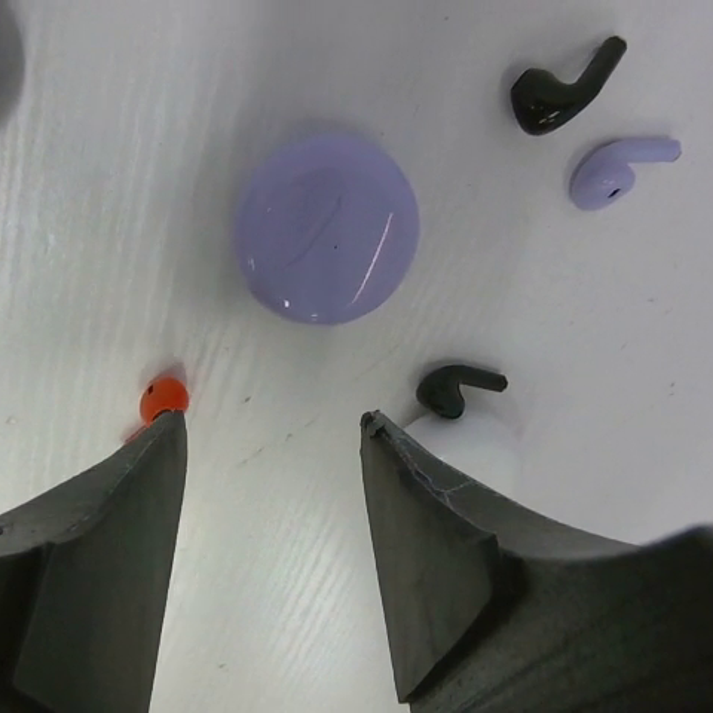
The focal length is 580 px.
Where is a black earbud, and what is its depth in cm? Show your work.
Location: (545, 103)
Opposite edges: (515, 110), (613, 72)
Apparent size = sqrt((613 - 515)**2 + (110 - 72)**2) = 105 px
Physical size ~ 2.7 cm
Distance from the camera = focal length * physical size / apparent size = 580 * 2.7 / 105 = 14.9 cm
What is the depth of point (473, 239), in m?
0.170
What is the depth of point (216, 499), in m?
0.198
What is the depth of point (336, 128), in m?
0.148
